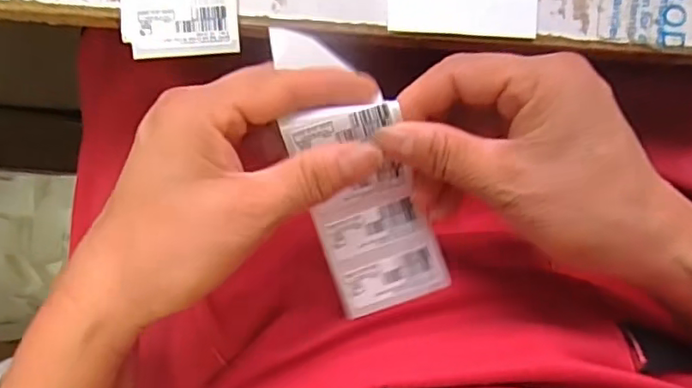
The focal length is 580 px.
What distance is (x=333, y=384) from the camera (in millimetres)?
250

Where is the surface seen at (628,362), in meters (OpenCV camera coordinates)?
(0.118, 0.071, 0.242)

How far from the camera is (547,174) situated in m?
0.22

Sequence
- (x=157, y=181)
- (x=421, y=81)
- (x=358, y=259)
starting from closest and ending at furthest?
(x=157, y=181) → (x=421, y=81) → (x=358, y=259)

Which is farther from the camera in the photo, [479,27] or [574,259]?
[479,27]

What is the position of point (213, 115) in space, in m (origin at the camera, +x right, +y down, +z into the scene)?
(-0.051, -0.030, 0.221)

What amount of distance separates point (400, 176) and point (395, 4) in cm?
9.2

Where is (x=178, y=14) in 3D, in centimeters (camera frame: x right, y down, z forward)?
(-8.2, -8.8, 28.4)

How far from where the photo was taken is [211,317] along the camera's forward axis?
0.31 metres

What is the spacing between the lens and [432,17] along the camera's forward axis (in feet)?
0.97

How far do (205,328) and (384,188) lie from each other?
5.01 inches

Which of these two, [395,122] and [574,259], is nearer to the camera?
[574,259]

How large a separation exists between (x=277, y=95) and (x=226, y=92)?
21 millimetres

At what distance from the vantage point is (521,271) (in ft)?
0.99

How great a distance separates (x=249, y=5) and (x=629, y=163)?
0.629 ft

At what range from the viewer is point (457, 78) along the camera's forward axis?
23.9 centimetres

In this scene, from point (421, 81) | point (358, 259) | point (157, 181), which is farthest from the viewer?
point (358, 259)

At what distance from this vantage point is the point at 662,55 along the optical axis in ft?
1.03

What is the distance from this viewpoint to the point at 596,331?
0.821 ft

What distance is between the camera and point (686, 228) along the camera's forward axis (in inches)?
8.61

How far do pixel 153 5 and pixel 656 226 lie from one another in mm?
243

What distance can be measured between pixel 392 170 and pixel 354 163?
35mm

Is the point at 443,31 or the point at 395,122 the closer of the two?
the point at 395,122
